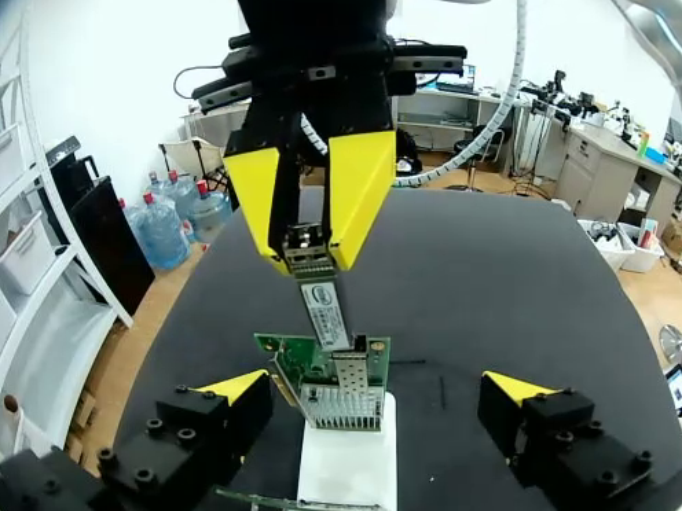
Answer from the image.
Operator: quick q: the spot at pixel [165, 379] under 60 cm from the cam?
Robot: yes
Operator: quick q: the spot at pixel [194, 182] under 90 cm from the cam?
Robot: no
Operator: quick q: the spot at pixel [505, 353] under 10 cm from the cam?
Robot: no
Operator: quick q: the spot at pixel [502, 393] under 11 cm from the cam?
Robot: yes
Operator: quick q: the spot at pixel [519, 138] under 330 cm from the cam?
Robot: yes
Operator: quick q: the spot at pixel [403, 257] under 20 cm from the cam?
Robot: no
